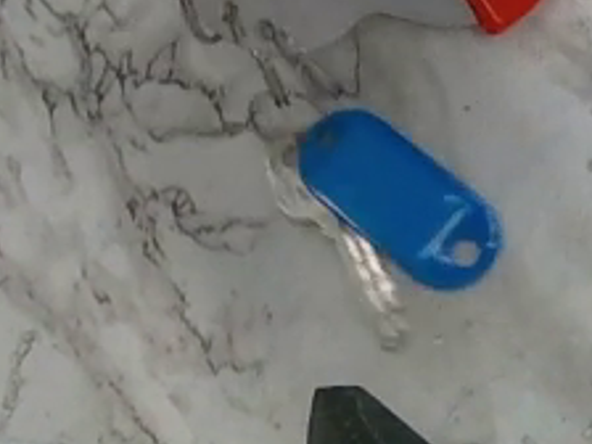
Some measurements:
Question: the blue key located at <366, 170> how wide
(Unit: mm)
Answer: 21 millimetres

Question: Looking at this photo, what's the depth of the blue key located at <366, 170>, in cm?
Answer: 22.3 centimetres

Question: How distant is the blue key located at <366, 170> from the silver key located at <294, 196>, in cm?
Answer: 1.9 centimetres

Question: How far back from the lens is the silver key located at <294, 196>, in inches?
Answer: 9.3 inches

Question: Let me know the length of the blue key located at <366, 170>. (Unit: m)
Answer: 0.048 metres

